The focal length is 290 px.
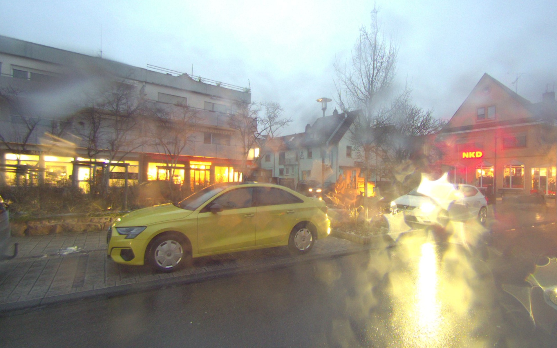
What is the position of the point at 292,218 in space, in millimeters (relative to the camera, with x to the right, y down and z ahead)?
(240, 826, 5770)

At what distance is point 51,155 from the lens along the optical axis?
66.5 feet

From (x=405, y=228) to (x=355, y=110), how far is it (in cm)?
365

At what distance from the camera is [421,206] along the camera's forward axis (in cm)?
916

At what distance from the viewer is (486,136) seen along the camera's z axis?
103 ft

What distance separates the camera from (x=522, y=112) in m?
28.9

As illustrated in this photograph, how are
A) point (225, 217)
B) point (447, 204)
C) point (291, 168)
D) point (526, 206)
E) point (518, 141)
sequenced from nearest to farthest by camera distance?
point (225, 217) → point (447, 204) → point (526, 206) → point (518, 141) → point (291, 168)

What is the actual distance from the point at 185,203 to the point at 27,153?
70.5ft

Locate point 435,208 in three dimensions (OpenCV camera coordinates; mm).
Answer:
(4872, 966, 9014)

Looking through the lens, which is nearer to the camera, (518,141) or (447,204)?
(447,204)

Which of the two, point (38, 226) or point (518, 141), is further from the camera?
point (518, 141)

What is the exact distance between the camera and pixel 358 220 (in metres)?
9.20

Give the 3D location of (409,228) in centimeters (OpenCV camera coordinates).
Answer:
(381, 149, 843)

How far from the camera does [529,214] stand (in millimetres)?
12589

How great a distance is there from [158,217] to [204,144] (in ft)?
70.4

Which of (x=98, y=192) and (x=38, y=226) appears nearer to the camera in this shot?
(x=38, y=226)

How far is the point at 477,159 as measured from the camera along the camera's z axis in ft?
105

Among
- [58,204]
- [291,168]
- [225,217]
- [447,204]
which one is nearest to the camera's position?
[225,217]

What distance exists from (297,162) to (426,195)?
33.1 metres

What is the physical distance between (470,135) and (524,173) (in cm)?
634

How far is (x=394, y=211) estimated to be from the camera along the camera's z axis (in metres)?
9.74

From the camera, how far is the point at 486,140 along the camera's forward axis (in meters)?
31.4

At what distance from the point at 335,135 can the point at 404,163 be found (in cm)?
1900
